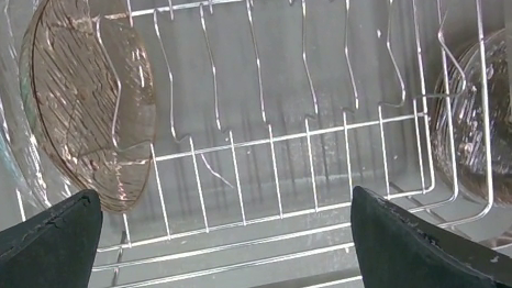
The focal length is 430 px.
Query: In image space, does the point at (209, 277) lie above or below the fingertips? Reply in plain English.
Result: In the picture, the point at (209, 277) is below the fingertips.
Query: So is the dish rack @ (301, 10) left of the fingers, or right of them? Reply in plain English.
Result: Relative to the gripper, the dish rack @ (301, 10) is on the right.
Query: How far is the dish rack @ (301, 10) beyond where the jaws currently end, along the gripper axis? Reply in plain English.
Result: The approach-axis offset between the TCP and the dish rack @ (301, 10) is 0.228 meters.
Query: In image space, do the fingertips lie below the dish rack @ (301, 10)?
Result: Yes.
